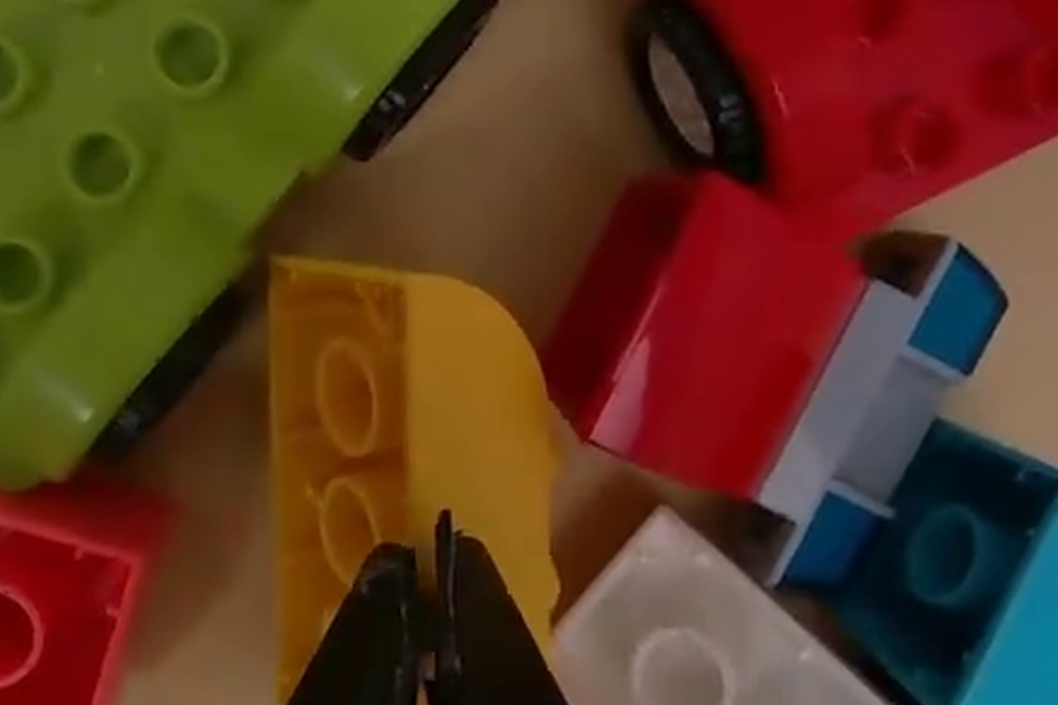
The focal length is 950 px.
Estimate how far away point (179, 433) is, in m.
0.134
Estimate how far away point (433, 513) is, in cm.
9.3
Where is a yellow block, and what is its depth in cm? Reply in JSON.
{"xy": [469, 404], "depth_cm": 9.7}
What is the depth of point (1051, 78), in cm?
10.9
